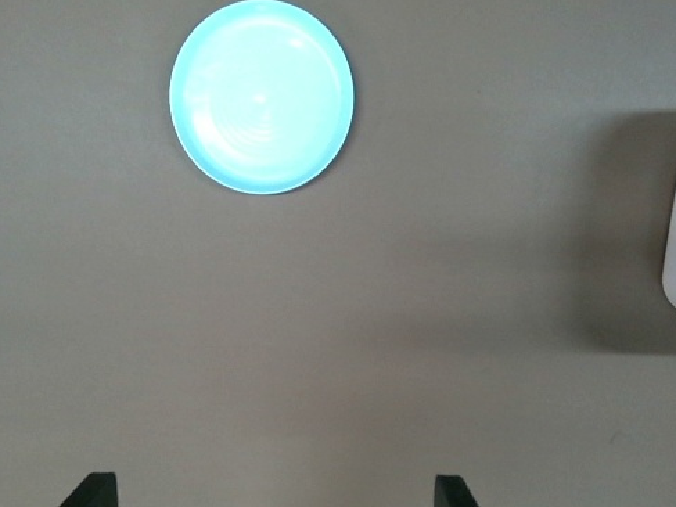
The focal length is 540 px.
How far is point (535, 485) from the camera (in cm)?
64.0
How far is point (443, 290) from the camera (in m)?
0.589
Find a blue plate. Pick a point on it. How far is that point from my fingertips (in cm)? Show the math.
Where the fingertips would meet: at (275, 505), depth ≈ 16.4 cm
Blue plate: at (263, 82), depth ≈ 54.1 cm
Ahead = object depth − fingertip depth = 54.1 − 16.4 = 37.7 cm
Right of the fingertips ≈ -3.5 cm
Down from the fingertips ≈ -28.5 cm
Total distance = √(ahead² + right² + down²) = √(37.7² + (-3.5)² + (-28.5)²) = 47.4 cm
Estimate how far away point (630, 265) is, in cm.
57.5
